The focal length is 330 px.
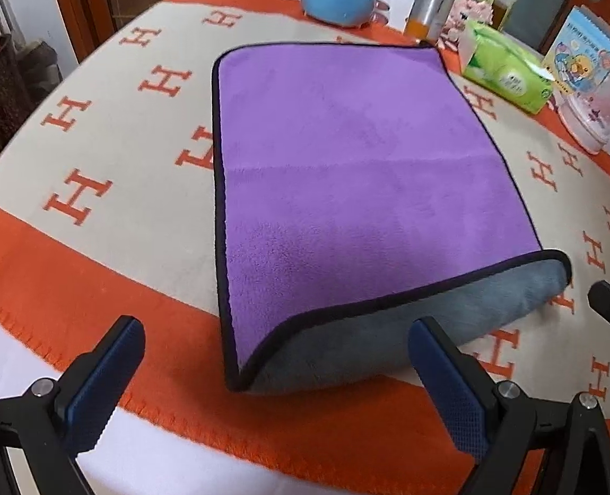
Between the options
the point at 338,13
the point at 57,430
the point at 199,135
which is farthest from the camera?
the point at 338,13

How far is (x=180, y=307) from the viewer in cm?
19.1

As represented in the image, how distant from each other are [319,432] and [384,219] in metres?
0.153

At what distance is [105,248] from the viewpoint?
197 millimetres

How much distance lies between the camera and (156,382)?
169 mm

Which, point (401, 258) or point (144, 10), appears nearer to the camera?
point (401, 258)

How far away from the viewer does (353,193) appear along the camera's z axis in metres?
0.241

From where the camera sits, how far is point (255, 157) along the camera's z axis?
0.793 feet

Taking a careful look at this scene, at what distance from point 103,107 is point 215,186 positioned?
0.159 meters

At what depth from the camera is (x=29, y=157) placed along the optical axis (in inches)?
8.46

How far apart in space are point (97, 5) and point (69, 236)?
109.3cm

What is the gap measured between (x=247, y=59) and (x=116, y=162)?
0.564 feet

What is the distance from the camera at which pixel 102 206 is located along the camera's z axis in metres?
0.209

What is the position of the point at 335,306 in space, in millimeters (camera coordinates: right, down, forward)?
(18, 34, 185)

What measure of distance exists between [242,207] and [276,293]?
0.214 ft

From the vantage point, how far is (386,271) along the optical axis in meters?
0.218

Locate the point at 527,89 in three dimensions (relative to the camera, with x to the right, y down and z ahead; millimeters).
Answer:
(306, -202, 324)

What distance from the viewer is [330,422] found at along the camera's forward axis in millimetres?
177

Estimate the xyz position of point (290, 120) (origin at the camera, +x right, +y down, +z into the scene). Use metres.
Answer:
(-0.011, -0.108, 0.264)

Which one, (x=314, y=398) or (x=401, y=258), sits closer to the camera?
(x=314, y=398)

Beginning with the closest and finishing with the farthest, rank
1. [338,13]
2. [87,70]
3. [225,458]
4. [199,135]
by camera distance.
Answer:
[225,458] < [199,135] < [87,70] < [338,13]

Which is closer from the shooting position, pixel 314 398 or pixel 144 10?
pixel 314 398

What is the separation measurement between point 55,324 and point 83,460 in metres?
0.095
